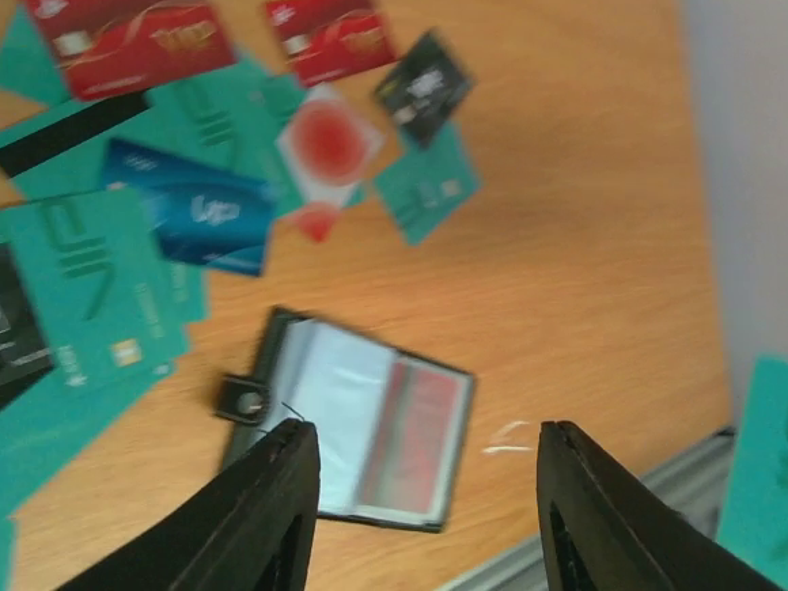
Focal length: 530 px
Operator: If this photo were flipped upside down, would the teal credit card located at (80,247) appear above the red credit card located at (125,34)?
Robot: yes
Operator: To come at the teal credit card located at (80,247) from its side facing the gripper, should you approach it from its right or left, in the camera's view?
Robot: right
Operator: Which side edge of the image, left or right, would the teal credit card located at (80,247) reach if pushed sideways along the longest route out?
Robot: right
